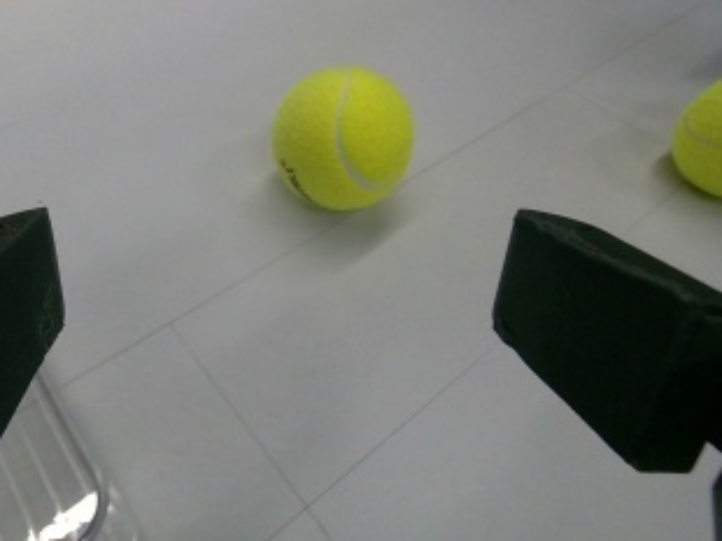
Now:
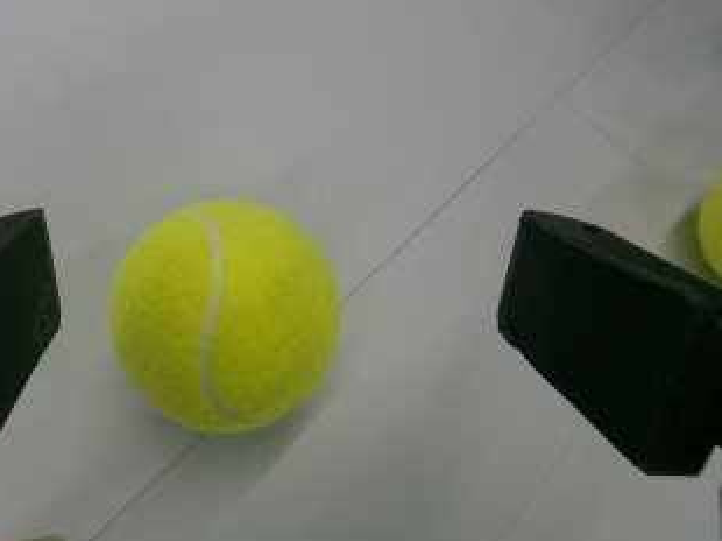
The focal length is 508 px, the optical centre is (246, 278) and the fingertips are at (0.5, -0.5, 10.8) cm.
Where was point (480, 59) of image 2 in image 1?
[504, 65]
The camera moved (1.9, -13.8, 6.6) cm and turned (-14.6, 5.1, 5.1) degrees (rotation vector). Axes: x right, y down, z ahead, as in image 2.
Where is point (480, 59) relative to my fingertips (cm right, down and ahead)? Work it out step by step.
Match in image 1: (504, 65)
Lens distortion: small
With the camera's turn undone = (504, 65) rotated by (14.6, -5.1, -5.1) degrees = (457, -120)
Parallax in y = -120 − 59 = -179 px
Pixels from centre = -120 − 278 = -398 px
Depth = (focal length × move down − pixels from centre × move ahead) ÷ parallax = (508 × (-13.8) − (-398) × 6.6) ÷ (-179) = (-7010.4 − (-2626.8)) ÷ (-179) = -4383.6 ÷ (-179) = 24.5 cm
Right of the camera ≈ 11.4 cm
Down from the camera ≈ -10.7 cm
Offset = (right, down, depth) − fingertips = (11.4, -10.7, 24.5) − (0.5, -0.5, 10.8) = (10.9, -10.2, 13.7) cm
Is that point where the fingertips would close? no
